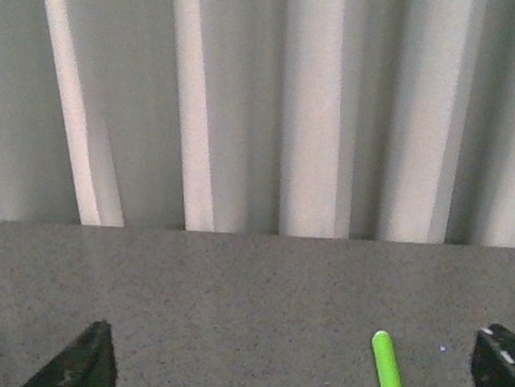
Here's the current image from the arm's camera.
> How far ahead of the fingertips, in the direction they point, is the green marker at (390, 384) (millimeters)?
Ignoring sideways offset, the green marker at (390, 384) is ahead of the fingertips along the gripper's pointing direction by 237 millimeters.
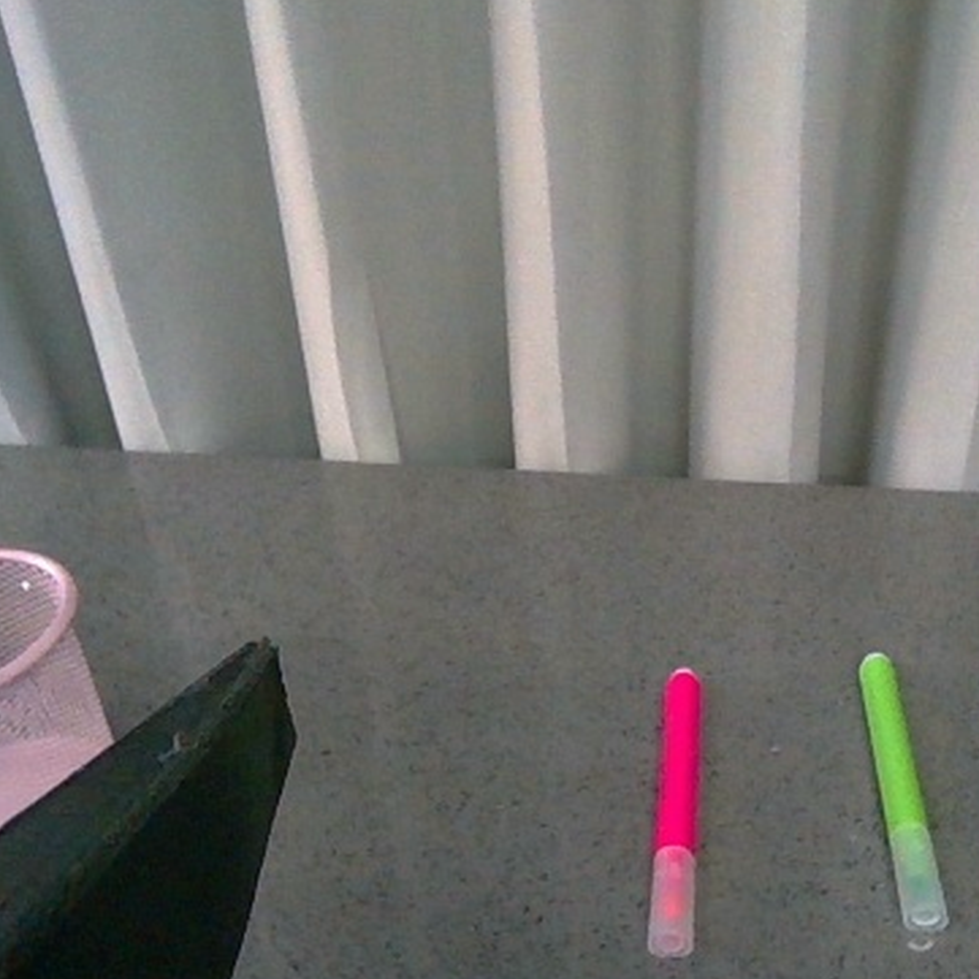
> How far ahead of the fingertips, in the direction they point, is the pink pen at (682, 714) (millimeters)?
Ignoring sideways offset, the pink pen at (682, 714) is ahead of the fingertips along the gripper's pointing direction by 265 millimeters.
